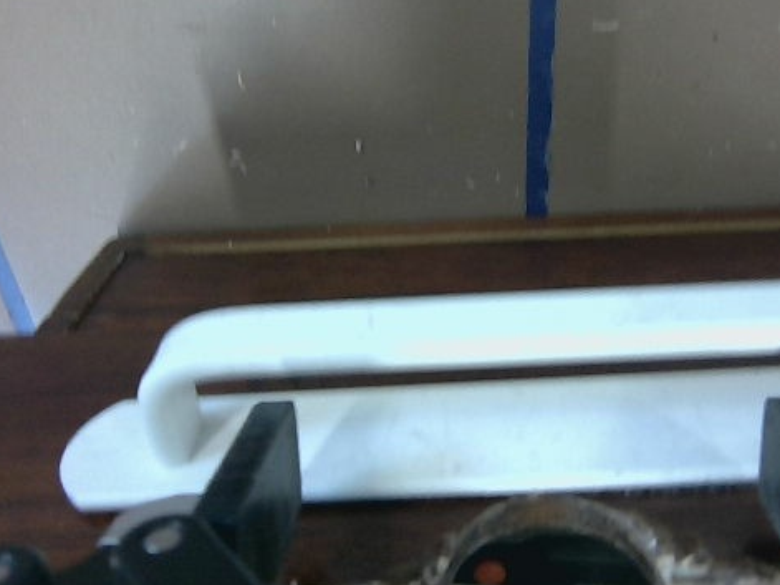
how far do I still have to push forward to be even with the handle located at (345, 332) About 0.034 metres.
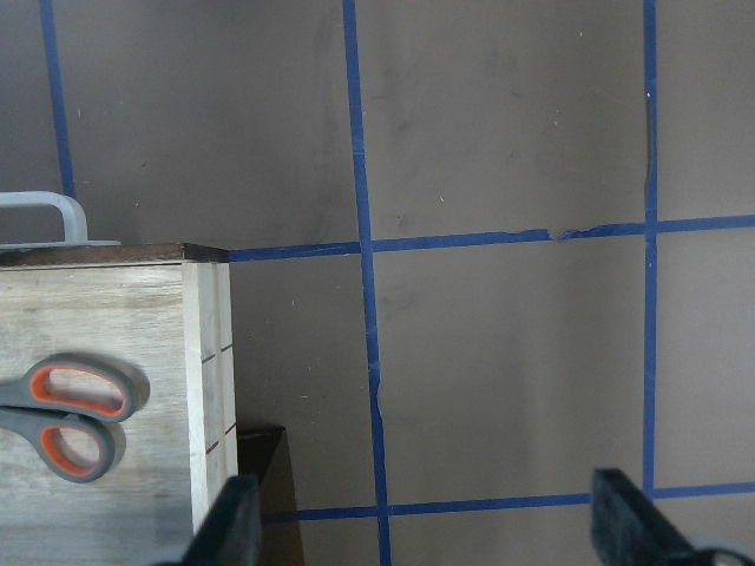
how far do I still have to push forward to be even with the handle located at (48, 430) About 0.184 metres.
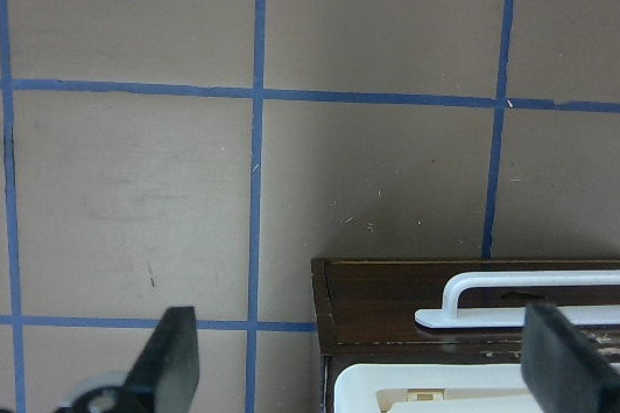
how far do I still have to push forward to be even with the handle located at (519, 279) About 0.224 metres.
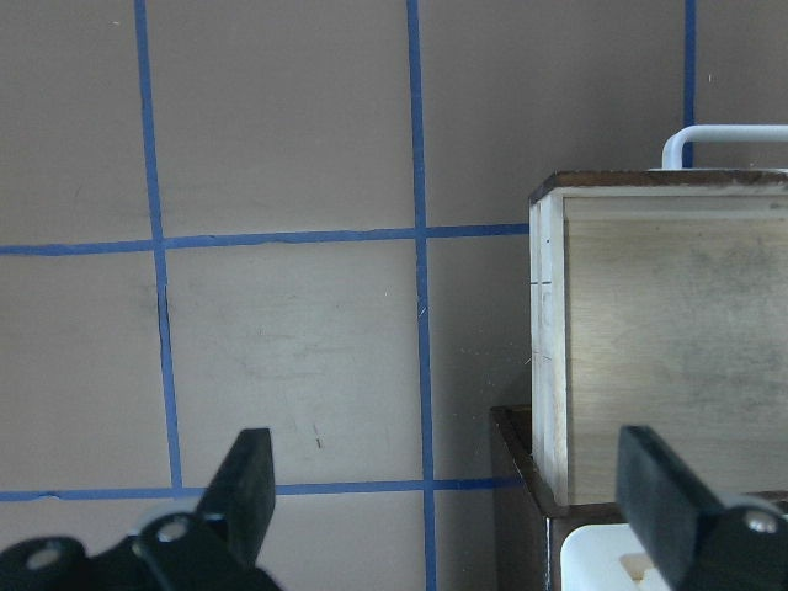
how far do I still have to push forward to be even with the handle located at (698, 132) About 0.241 metres.
